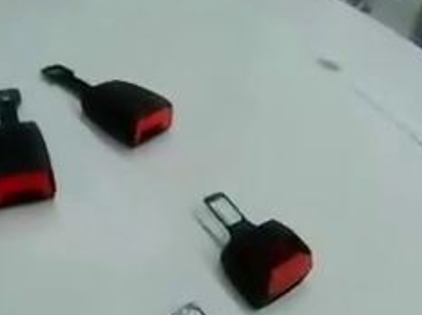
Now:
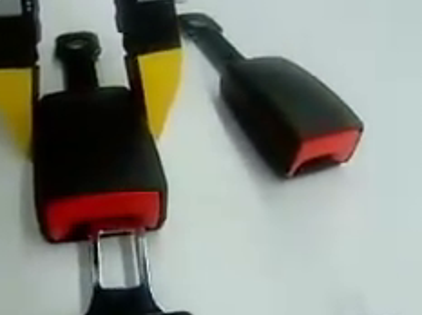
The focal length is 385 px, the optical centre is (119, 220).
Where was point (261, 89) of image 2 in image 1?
[105, 101]
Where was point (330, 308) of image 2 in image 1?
[179, 205]
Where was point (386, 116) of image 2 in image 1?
[196, 95]
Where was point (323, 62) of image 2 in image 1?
[145, 73]
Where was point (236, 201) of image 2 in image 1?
[106, 167]
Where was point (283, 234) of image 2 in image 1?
[138, 176]
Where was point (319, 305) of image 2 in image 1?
[171, 205]
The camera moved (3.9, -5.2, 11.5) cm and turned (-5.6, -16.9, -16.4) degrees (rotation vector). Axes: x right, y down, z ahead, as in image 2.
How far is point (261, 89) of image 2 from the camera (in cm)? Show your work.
Same point in image 1: (105, 101)
Lens distortion: too large to triangulate
Depth by eye ~ 17.7 cm
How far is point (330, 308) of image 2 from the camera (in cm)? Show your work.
Same point in image 1: (179, 205)
Lens distortion: too large to triangulate
Depth by eye ~ 14.7 cm
